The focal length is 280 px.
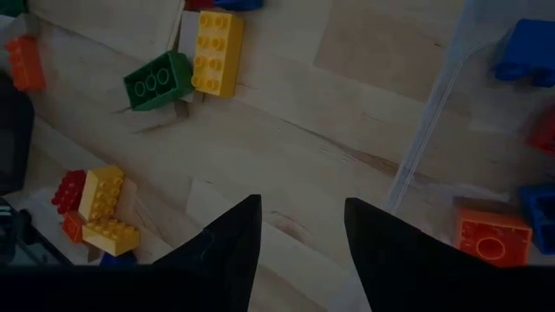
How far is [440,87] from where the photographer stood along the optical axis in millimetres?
178

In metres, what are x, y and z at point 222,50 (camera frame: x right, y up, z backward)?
(-0.046, 0.086, -0.225)

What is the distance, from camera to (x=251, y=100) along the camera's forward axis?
0.792ft

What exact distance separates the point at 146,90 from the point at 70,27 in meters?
0.193

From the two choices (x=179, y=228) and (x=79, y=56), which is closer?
(x=179, y=228)

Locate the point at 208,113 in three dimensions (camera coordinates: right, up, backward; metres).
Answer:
(-0.067, 0.041, -0.265)

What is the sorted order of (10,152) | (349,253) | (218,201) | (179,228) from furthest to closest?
(10,152)
(179,228)
(218,201)
(349,253)

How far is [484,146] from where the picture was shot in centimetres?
17.1

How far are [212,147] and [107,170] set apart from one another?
15.1 cm

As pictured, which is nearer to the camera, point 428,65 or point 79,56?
point 428,65

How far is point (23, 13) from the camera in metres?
0.363

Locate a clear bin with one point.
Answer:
[434,121]

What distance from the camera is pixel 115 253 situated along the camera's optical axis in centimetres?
31.7

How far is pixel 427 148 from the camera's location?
18.6cm

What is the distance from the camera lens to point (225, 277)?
0.060 metres

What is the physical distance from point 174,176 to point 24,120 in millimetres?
297

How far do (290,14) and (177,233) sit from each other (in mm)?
248

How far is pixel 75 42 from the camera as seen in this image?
34.2 cm
